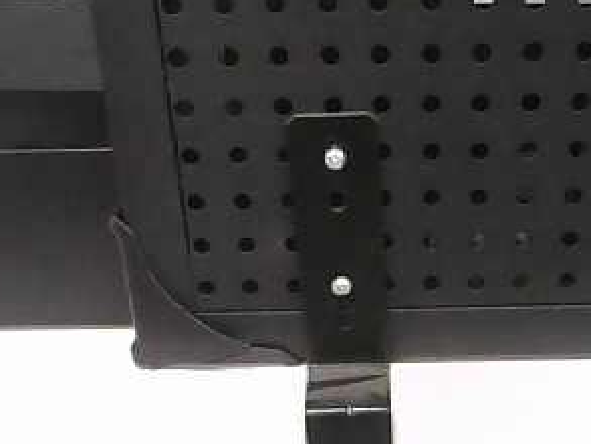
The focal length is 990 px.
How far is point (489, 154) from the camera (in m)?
0.33
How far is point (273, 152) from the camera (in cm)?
33.1
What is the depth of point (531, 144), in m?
0.33
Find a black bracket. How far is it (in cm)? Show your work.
Pixel: (331, 146)
Edge pixels: (307, 333), (384, 330)
Apparent span = √((384 − 307)² + (333 − 330)²) = 77 px
Actual span ≈ 2.8 cm
Depth = focal length × actual span ÷ apparent span = 990 × 2.8 ÷ 77 = 36.0 cm
